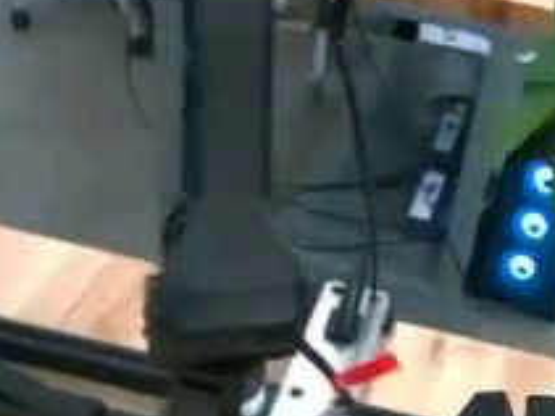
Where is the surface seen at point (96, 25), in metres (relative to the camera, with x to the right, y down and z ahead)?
(-0.603, -0.626, 3.229)

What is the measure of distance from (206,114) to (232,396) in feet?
0.551

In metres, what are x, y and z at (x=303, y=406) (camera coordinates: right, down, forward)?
(0.018, 0.128, 0.554)

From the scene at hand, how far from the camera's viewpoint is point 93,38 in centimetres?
313.9

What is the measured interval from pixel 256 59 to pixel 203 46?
0.98 inches

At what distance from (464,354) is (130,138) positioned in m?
2.034

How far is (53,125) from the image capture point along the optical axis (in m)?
2.602

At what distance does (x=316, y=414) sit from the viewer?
0.552 meters

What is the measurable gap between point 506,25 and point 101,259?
0.884 m

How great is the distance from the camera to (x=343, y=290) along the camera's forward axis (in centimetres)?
65.4

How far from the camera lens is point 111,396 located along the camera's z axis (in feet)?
1.910

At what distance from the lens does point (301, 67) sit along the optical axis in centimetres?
255.5

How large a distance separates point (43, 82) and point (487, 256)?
5.152 ft

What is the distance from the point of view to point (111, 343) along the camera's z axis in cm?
62.9

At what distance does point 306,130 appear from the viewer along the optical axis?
7.497 ft

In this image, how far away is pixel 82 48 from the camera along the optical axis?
3071 millimetres

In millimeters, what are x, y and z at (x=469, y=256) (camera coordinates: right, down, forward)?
(428, 107, 1878)
